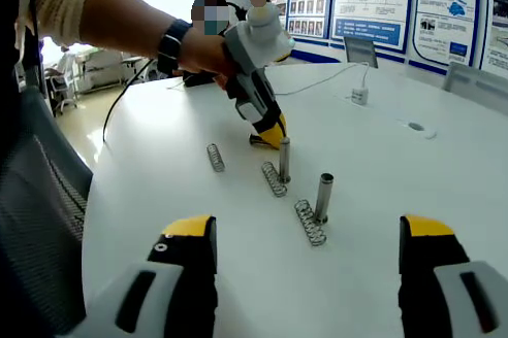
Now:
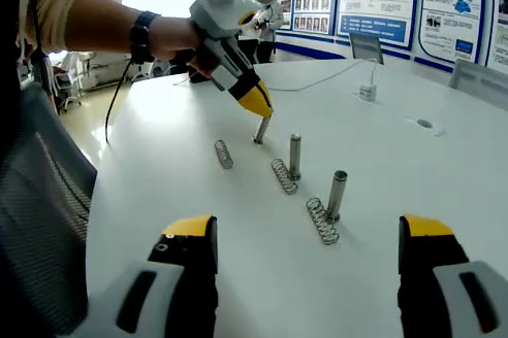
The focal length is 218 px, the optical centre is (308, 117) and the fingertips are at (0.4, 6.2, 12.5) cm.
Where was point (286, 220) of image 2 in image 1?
[276, 221]
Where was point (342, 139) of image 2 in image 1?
[332, 142]
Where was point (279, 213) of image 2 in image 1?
[270, 215]
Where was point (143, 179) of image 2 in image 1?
[139, 181]
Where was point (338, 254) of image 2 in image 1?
[326, 254]
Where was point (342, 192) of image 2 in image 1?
[329, 194]
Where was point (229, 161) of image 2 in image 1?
[221, 164]
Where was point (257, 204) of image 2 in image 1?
[249, 206]
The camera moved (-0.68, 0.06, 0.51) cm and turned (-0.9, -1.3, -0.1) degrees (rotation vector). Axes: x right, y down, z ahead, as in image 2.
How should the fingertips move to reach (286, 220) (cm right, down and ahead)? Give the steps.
Same point in image 1: (276, 221)
Lens distortion: small
Corrected for the turn = (276, 221) rotated by (0.9, 1.3, 0.1) degrees = (281, 216)
Disparity in x = 281 − 286 = -5 px, too small to triangulate
Depth by eye ≈ 19.4 cm
Right of the camera ≈ -2.1 cm
Down from the camera ≈ 10.0 cm
Offset = (right, down, depth) − fingertips = (-2.1, 10.0, 19.4) − (0.4, 6.2, 12.5) = (-2.5, 3.8, 6.9) cm
If I closed now, would that point be between the fingertips? no
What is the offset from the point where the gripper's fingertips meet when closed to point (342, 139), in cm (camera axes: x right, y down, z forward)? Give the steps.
Same point in image 1: (332, 142)
Lens distortion: small
Corrected for the turn = (332, 142) rotated by (0.9, 1.3, 0.1) degrees = (337, 139)
Disparity in x = 337 − 342 = -5 px, too small to triangulate
Depth by eye ≈ 35.1 cm
Right of the camera ≈ 5.5 cm
Down from the camera ≈ 3.7 cm
Offset = (right, down, depth) − fingertips = (5.5, 3.7, 35.1) − (0.4, 6.2, 12.5) = (5.1, -2.5, 22.6) cm
If I closed now, would that point be between the fingertips? no
